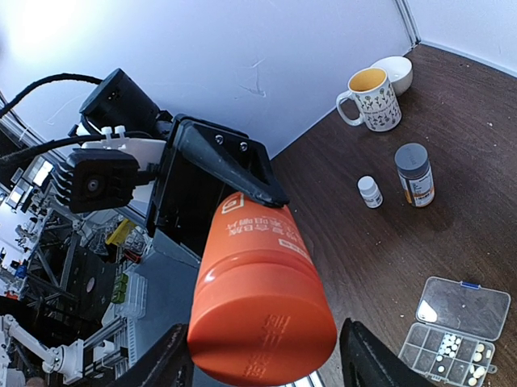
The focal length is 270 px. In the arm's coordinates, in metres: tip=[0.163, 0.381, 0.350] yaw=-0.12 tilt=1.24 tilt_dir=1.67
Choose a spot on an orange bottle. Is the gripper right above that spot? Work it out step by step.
Orange bottle: pixel (262, 330)
Where the gripper would land: (266, 337)
Gap right in the image ~ 0.008 m
Gap up in the image ~ -0.002 m
Image right, in the arm's axes = (cos(yaw), sin(yaw)) = (cos(-0.12), sin(-0.12)) = (0.993, -0.120)
Image up, in the arm's axes = (-sin(yaw), cos(yaw)) = (0.120, 0.993)
Move = gap right * image right + gap up * image up = 0.008 * (0.993, -0.120) + (-0.002) * (0.120, 0.993) = (0.008, -0.003) m
Goal = tip + move = (0.163, 0.381) + (0.008, -0.003) = (0.171, 0.378) m
Distance to move = sqrt(0.008**2 + (-0.003)**2) = 0.009 m
Lined up (within 0.02 m)? 0.009 < 0.02, so yes
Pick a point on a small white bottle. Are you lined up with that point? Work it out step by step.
Small white bottle: pixel (368, 189)
Where the gripper would land: (266, 337)
Gap right in the image ~ 0.033 m
Gap up in the image ~ 0.279 m
Image right, in the arm's axes = (cos(yaw), sin(yaw)) = (cos(-0.12), sin(-0.12)) = (0.993, -0.120)
Image up, in the arm's axes = (-sin(yaw), cos(yaw)) = (0.120, 0.993)
Move = gap right * image right + gap up * image up = 0.033 * (0.993, -0.120) + 0.279 * (0.120, 0.993) = (0.066, 0.273) m
Goal = tip + move = (0.163, 0.381) + (0.066, 0.273) = (0.229, 0.654) m
Distance to move = sqrt(0.066**2 + 0.273**2) = 0.281 m
Lined up (within 0.02 m)? 0.281 >= 0.02, so no
